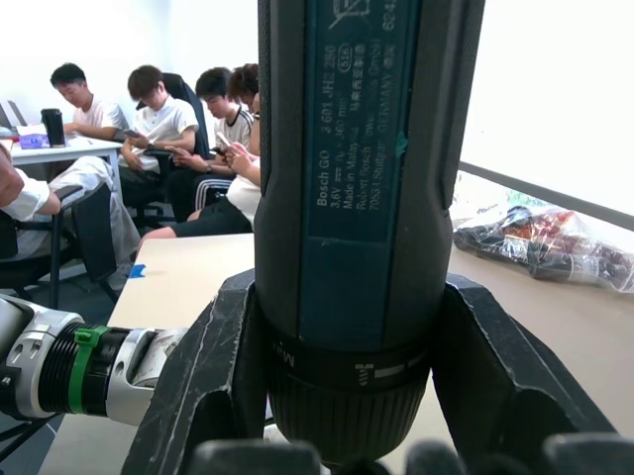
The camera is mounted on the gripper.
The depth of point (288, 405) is 8.1 cm.
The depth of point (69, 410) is 24.6 cm.
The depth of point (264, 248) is 7.0 cm.
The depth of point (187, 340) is 6.5 cm.
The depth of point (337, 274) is 6.4 cm.
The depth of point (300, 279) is 6.6 cm.
